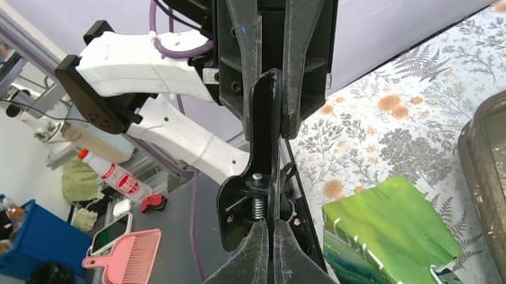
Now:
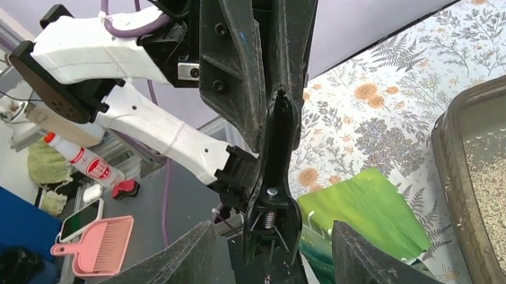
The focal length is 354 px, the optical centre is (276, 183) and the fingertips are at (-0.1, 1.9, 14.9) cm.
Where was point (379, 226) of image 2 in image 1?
[406, 233]
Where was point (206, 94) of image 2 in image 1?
[224, 95]
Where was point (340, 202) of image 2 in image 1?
[366, 209]
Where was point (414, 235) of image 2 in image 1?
[444, 242]
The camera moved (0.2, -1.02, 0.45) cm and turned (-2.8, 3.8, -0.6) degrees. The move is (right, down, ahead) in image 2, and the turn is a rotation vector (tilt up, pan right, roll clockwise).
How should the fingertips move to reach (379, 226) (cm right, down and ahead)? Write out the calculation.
Match in image 1: (406, 233)
Lens distortion: small
With the camera's turn undone = (406, 233) rotated by (2.8, -3.8, 0.6) degrees = (379, 216)
Parallax in y = 216 - 226 = -10 px
Pixels from centre = 216 - 183 = 33 px
Depth = (focal length * move down - pixels from centre * move ahead) / parallax = (354 * (-1.02) - 33 * 0.45) / (-10) = (-361.08 - 14.85) / (-10) = -375.93 / (-10) = 37.6 cm
Right of the camera = (x - centre x) * depth / focal length = (379 - 276) * 37.6 / 354 = 10.9 cm
Down from the camera = (y - centre y) * depth / focal length = (226 - 183) * 37.6 / 354 = 4.6 cm
From the fingertips = (right, down, depth) - fingertips = (10.9, 4.6, 37.6) - (-0.1, 1.9, 14.9) = (11.0, 2.7, 22.7) cm
Between the fingers? no
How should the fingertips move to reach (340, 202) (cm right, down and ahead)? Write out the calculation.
Match in image 1: (366, 209)
Lens distortion: small, but the shift is too small to rely on once the turn is undone
Depth: about 39.8 cm
Right of the camera = (x - centre x) * depth / focal length = (340 - 276) * 39.8 / 354 = 7.2 cm
Down from the camera = (y - centre y) * depth / focal length = (202 - 183) * 39.8 / 354 = 2.1 cm
From the fingertips = (right, down, depth) - fingertips = (7.2, 2.1, 39.8) - (-0.1, 1.9, 14.9) = (7.3, 0.2, 24.9) cm
Between the fingers? no
